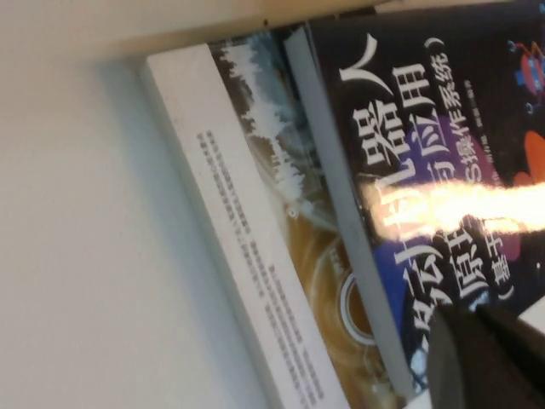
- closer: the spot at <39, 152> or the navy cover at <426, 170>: the spot at <39, 152>
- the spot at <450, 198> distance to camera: 26 cm
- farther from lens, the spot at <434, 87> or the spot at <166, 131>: the spot at <434, 87>
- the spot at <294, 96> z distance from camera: 23 cm
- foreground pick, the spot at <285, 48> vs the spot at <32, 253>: the spot at <32, 253>
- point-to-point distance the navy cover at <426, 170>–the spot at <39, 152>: 17 cm
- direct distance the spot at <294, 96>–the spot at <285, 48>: 2 cm
